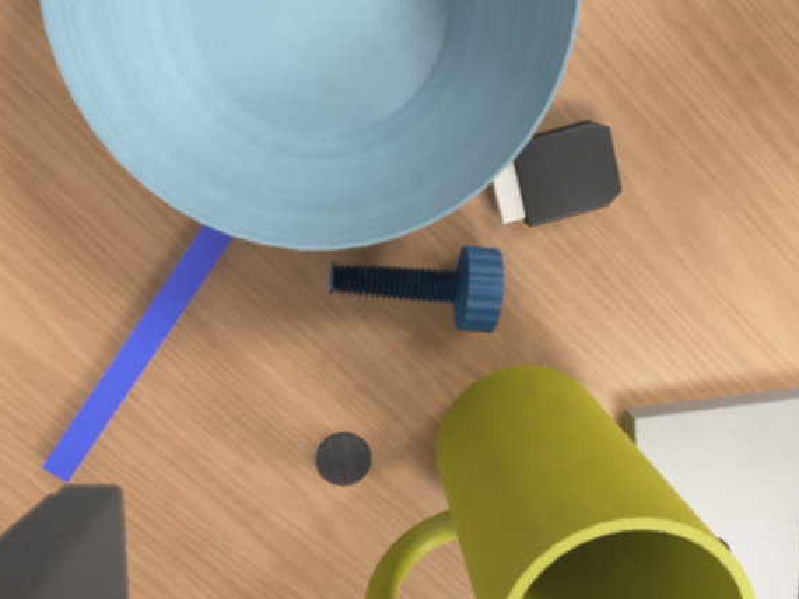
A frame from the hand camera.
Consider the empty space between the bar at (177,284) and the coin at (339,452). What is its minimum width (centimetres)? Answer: about 6.8 cm
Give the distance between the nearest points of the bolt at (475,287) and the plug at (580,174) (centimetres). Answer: about 0.9 cm
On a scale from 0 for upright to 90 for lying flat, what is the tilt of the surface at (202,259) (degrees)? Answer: about 90 deg
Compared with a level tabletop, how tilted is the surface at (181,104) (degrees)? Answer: about 55 deg
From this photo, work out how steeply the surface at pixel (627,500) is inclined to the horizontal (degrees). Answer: about 90 deg
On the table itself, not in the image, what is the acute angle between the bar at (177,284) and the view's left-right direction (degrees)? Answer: about 55 deg
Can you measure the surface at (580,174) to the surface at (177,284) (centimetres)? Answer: about 14.2 cm
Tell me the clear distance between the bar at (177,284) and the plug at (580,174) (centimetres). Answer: about 8.8 cm
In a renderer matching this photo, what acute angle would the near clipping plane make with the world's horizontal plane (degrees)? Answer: about 15 deg
